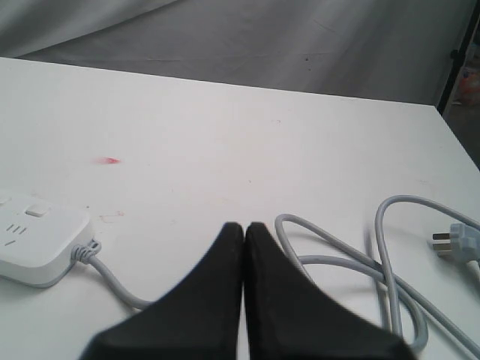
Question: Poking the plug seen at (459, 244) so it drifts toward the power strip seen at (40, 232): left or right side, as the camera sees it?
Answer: right

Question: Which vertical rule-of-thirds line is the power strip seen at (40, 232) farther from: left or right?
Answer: right

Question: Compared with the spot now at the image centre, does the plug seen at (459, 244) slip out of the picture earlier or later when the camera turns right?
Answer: later

